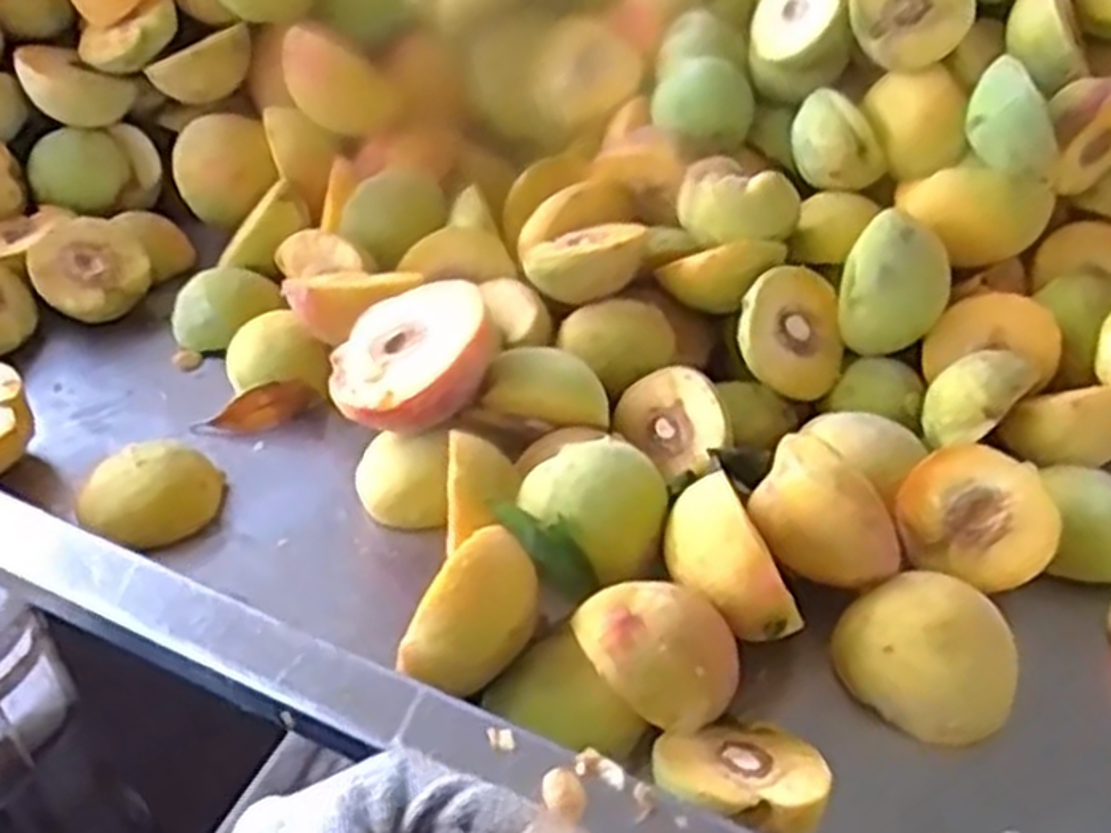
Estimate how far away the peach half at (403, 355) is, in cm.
48.6
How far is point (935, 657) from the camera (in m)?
0.401
